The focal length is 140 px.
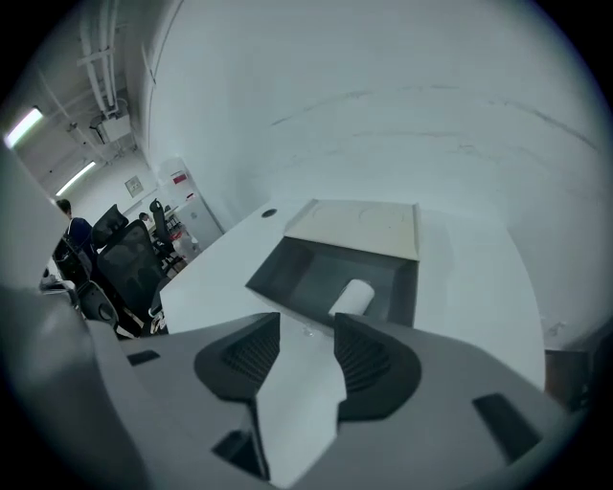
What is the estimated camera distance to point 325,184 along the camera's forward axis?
1.457ft

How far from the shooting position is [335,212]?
0.903 feet

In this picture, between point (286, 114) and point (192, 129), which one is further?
point (192, 129)

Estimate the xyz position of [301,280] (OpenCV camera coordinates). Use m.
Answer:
(-0.011, 0.070, 0.260)

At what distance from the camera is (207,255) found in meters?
0.43

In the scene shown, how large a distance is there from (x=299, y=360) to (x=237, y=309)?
0.489 ft

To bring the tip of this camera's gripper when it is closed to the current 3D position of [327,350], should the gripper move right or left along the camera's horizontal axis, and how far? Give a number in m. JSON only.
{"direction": "right", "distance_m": 0.031}

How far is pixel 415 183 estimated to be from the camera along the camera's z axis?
0.29 metres

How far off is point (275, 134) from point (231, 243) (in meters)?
0.39

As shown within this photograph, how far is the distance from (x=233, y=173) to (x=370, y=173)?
2.191ft

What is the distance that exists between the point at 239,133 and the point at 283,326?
684 millimetres

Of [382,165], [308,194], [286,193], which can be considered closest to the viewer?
[382,165]

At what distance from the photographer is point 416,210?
8.40 inches

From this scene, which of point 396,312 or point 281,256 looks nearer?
point 396,312

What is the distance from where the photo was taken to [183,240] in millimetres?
1480

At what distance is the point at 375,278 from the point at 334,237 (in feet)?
0.31

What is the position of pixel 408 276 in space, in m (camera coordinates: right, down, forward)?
(0.134, 0.044, 0.166)

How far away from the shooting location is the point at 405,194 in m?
0.32

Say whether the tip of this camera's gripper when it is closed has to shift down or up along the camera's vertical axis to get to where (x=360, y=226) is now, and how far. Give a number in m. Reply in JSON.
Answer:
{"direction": "up", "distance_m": 0.080}

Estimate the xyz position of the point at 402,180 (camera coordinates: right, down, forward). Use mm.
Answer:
(235, -155, 303)

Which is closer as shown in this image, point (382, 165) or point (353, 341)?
point (353, 341)

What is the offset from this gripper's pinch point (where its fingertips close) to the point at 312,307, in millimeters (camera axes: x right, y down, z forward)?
(15, 49, 109)

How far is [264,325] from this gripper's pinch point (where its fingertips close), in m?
0.03

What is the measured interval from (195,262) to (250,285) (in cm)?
34.3

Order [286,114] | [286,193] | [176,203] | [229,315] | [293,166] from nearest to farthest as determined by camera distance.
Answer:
[229,315], [286,114], [293,166], [286,193], [176,203]

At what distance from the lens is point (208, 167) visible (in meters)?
0.76

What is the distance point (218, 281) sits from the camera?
12.20 inches
